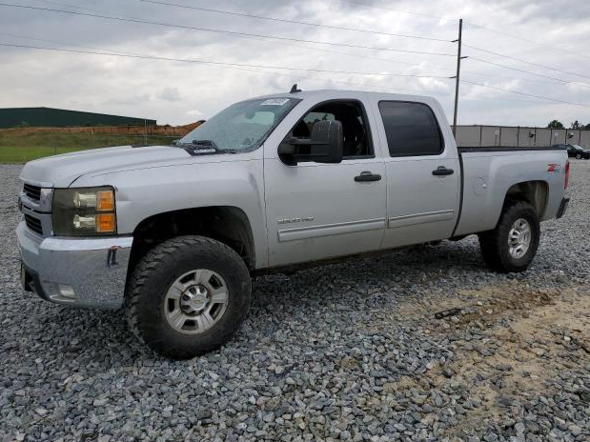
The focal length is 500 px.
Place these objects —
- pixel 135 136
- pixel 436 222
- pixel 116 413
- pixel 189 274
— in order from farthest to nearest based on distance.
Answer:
pixel 135 136, pixel 436 222, pixel 189 274, pixel 116 413

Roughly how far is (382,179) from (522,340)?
5.58 ft

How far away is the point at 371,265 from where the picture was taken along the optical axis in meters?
6.02

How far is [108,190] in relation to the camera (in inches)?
122

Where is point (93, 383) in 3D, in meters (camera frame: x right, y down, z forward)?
(-1.30, 1.05, 3.19)

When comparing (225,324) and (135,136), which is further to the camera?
(135,136)

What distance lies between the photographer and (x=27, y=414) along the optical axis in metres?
2.84

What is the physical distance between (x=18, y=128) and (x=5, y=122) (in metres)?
3.57

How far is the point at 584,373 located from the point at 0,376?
12.7ft

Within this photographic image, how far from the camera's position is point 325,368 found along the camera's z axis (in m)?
3.37

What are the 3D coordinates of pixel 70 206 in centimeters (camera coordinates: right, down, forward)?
(-141, -9, 310)

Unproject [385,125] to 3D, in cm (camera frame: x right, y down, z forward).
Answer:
(82, -87, 451)

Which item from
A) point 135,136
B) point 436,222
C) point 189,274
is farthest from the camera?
point 135,136

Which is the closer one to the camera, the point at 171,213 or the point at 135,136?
the point at 171,213

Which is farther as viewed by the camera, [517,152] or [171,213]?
[517,152]

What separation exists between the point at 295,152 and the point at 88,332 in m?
2.18

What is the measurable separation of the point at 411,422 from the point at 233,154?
2.13 metres

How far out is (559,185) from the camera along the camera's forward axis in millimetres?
5890

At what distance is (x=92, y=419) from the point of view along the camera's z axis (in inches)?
110

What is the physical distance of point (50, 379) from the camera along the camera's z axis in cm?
323

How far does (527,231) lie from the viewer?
18.7ft

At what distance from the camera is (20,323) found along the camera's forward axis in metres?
4.13

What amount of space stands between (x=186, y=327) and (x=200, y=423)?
0.85m
